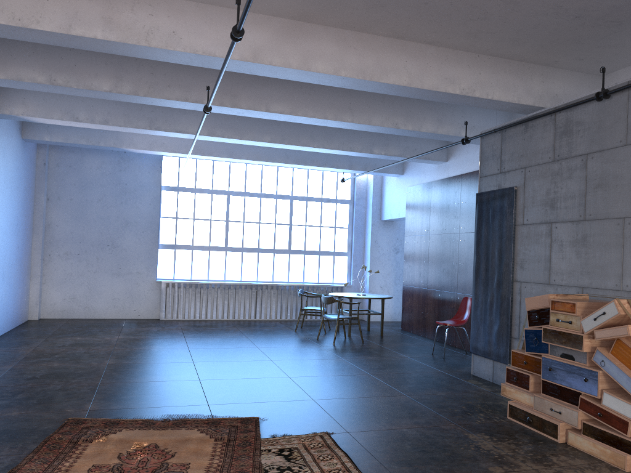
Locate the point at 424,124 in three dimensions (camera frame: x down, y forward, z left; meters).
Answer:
(-1.85, 8.15, -1.28)

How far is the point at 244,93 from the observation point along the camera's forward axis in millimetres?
7290

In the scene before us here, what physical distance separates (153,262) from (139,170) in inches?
81.0

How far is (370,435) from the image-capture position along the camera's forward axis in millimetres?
4764

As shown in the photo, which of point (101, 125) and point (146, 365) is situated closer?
point (146, 365)

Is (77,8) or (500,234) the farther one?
(500,234)

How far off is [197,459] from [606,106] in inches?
196

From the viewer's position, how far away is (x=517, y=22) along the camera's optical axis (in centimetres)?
547

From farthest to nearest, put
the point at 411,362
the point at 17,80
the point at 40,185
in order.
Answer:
the point at 40,185 → the point at 411,362 → the point at 17,80

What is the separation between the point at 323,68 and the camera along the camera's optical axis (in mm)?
5731

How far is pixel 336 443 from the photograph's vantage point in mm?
4521

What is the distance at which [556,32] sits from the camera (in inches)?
224

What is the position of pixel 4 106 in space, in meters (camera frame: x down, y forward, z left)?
(-2.12, 8.13, 4.99)

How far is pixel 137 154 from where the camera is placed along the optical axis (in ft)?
39.6

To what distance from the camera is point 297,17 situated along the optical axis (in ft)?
18.3

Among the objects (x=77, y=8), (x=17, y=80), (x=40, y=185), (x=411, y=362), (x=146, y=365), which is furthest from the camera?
(x=40, y=185)

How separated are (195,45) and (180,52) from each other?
6.3 inches

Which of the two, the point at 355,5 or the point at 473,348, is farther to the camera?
the point at 473,348

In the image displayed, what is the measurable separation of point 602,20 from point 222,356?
6.40 metres

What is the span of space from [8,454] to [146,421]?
3.61ft

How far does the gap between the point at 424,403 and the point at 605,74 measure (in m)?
4.64

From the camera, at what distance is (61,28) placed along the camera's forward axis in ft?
16.2

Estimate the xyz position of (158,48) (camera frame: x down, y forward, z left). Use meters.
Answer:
(-1.91, 5.21, 1.73)
